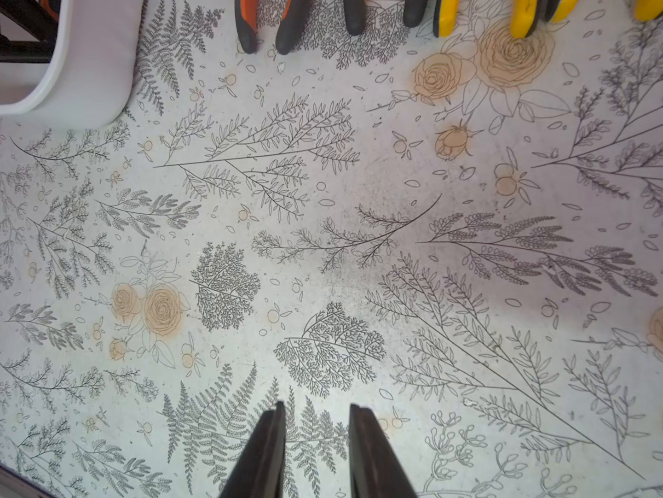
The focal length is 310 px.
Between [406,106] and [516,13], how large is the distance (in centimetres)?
6.9

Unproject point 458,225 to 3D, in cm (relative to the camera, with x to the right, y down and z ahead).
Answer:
(7.5, -1.3, 19.1)

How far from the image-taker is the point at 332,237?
8.28 inches

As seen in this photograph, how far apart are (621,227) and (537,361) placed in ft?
0.257

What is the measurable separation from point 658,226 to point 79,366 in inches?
16.57

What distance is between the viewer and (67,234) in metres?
0.275

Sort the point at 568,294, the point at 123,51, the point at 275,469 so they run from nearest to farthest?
the point at 275,469
the point at 568,294
the point at 123,51

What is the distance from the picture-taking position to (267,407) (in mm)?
218

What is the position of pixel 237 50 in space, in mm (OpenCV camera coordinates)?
(-73, -142, 235)

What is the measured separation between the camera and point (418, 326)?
19.4 cm

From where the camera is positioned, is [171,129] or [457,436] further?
[171,129]

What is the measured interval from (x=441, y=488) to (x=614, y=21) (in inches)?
10.25

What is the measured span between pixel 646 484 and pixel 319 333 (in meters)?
0.181

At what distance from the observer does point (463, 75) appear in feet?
0.635

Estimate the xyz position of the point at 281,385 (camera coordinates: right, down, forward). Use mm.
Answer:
(-36, 90, 215)

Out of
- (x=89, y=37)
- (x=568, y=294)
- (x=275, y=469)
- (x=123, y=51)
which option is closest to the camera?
(x=275, y=469)

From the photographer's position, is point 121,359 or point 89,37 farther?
point 121,359

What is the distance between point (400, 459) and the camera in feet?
0.634

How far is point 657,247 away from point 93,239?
0.392m

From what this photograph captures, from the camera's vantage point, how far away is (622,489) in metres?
0.165

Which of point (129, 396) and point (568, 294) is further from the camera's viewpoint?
point (129, 396)

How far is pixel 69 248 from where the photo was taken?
274mm

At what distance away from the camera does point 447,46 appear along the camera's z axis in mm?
196
